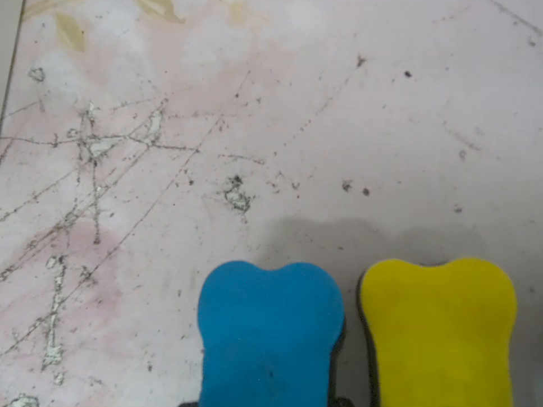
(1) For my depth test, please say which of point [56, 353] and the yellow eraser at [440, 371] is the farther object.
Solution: point [56, 353]
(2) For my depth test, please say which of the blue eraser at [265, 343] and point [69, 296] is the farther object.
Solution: point [69, 296]
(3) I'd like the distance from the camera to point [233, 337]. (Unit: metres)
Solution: 0.094 metres
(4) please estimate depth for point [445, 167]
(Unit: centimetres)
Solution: 12.3 centimetres
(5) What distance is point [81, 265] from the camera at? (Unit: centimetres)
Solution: 14.4 centimetres
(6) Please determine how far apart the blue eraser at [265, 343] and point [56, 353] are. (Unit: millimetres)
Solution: 94 millimetres
